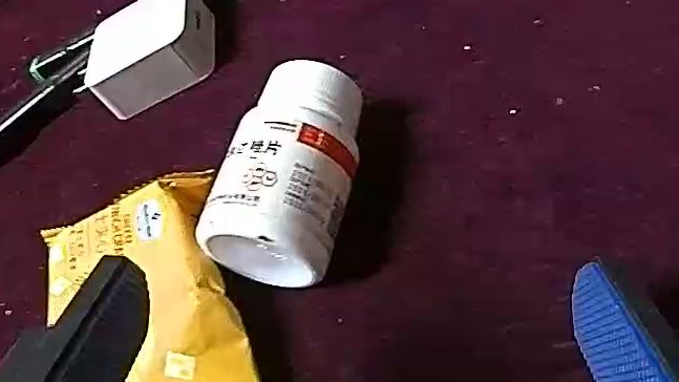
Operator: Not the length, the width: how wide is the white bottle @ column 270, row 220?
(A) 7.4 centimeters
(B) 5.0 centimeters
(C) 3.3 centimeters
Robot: C
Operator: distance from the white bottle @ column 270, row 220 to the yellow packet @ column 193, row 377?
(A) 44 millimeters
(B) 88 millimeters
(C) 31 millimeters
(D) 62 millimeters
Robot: A
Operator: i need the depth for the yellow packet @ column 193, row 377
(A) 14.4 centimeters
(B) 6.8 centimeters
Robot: A
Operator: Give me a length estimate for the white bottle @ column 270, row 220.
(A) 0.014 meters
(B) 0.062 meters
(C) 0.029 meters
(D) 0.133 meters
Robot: B
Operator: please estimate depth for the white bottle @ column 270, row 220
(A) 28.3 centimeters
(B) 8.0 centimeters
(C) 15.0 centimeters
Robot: C
